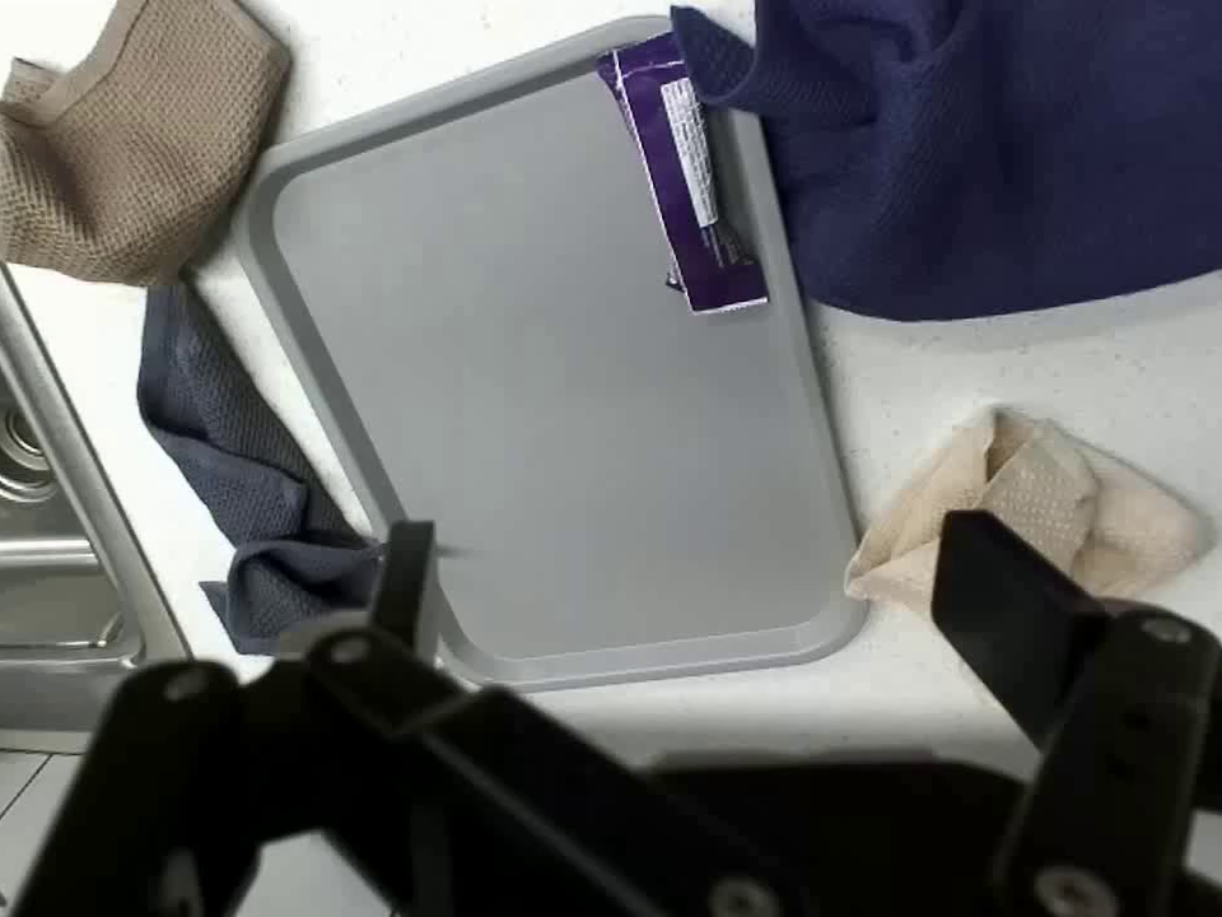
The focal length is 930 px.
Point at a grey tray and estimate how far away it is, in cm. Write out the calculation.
Location: (505, 382)
Edges: (334, 445), (805, 315)
Size in the image = sqrt((805 - 334)^2 + (445 - 315)^2) = 489 px
True size: about 30.2 cm
Depth = focal length * true size / size in the image = 930 * 30.2 / 489 = 57.4 cm
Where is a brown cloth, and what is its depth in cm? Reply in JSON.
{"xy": [147, 139], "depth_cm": 51.2}
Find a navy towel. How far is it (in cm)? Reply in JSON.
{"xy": [1027, 164], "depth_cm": 43.4}
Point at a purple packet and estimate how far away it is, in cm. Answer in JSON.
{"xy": [688, 177], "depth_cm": 45.7}
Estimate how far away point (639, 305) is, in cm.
52.8
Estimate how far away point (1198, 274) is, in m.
0.436
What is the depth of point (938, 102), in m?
0.397
